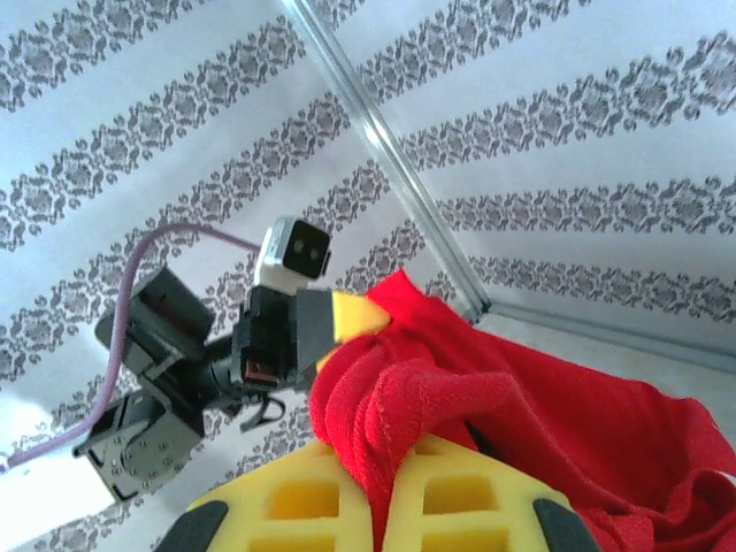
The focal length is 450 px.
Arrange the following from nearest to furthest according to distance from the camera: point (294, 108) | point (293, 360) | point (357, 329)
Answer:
point (357, 329), point (293, 360), point (294, 108)

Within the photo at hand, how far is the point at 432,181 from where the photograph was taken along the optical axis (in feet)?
2.652

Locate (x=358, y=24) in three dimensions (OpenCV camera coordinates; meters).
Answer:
(-0.015, -0.383, 0.672)

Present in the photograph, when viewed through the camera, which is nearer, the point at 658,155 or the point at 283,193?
the point at 658,155

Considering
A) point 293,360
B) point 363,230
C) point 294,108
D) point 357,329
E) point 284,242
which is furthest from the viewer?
point 363,230

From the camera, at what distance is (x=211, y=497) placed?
6.5 centimetres

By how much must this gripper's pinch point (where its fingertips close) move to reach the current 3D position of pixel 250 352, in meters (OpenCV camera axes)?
(-0.078, 0.012, 0.203)

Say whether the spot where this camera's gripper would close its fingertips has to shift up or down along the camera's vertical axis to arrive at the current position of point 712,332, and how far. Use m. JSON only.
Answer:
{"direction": "down", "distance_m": 0.030}

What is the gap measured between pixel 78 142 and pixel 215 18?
10.61 inches

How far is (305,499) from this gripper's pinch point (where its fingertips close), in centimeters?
2.4

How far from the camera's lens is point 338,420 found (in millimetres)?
80

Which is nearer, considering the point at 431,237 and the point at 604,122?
the point at 604,122

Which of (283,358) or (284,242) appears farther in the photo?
(284,242)

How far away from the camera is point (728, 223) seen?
18.13 inches

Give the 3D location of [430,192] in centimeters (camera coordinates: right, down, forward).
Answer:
(11.6, -16.4, 84.1)

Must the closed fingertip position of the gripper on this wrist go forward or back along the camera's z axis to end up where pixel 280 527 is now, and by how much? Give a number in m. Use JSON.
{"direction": "back", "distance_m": 0.035}

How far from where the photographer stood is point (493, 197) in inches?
28.16

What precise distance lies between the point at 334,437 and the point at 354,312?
0.670 feet

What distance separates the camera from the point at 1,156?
0.578 meters

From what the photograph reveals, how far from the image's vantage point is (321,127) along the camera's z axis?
770 millimetres

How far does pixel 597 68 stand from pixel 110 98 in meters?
0.618

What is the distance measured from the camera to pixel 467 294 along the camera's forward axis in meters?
0.941

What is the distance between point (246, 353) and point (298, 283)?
0.081m

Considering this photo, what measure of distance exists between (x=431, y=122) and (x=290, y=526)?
0.712m

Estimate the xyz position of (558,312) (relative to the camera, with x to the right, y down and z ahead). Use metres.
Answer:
(0.331, 0.055, 0.786)

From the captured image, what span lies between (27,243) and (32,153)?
11.9 cm

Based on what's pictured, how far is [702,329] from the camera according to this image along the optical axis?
574 millimetres
